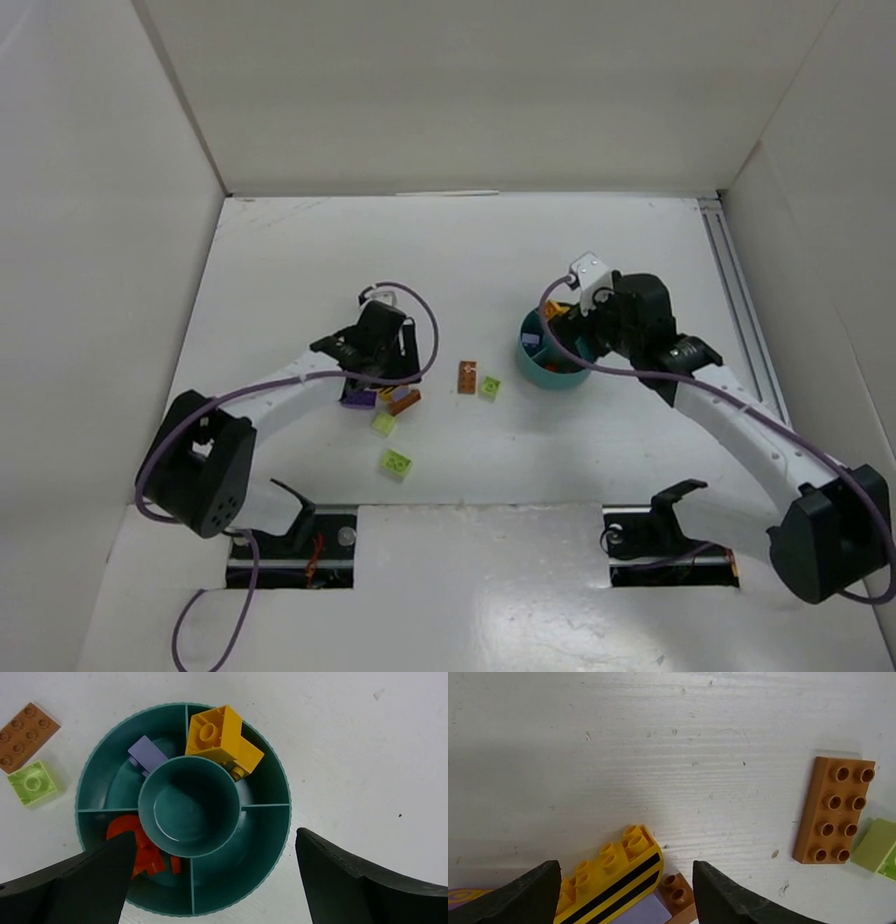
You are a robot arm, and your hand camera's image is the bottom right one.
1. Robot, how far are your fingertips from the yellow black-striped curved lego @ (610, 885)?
1.1 cm
